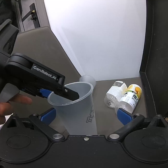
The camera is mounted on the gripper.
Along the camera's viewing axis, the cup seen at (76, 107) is 13.9 centimetres out.
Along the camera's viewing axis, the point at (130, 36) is 37.0 centimetres out.
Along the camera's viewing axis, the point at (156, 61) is 30.0 centimetres out.
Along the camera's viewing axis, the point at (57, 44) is 42.9 centimetres out.
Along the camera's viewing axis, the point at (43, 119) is 9.1 centimetres out.
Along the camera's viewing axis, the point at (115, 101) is 32.9 centimetres out.
